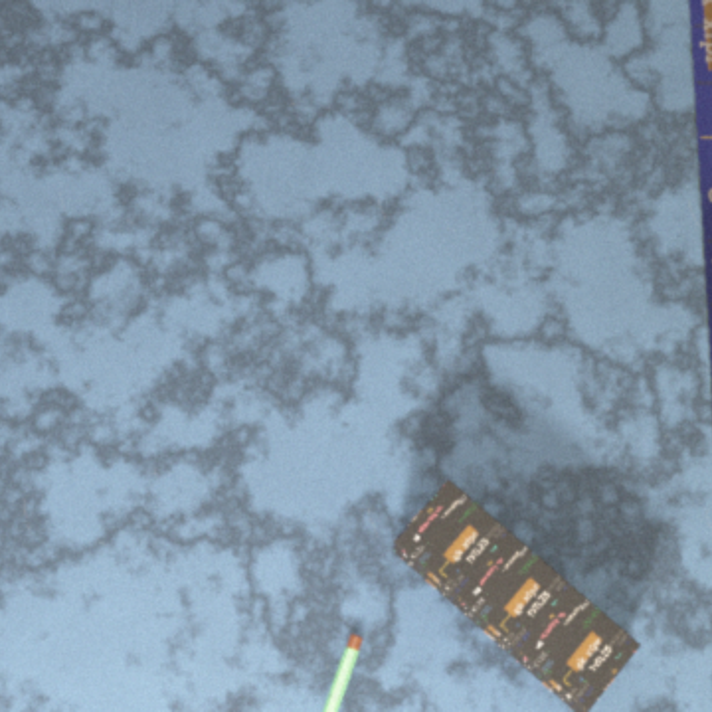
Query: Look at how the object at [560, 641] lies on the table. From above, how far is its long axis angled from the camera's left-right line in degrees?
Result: ~42°.
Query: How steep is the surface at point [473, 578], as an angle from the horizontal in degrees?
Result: ~0°.
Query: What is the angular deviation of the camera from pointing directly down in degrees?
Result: ~17°.
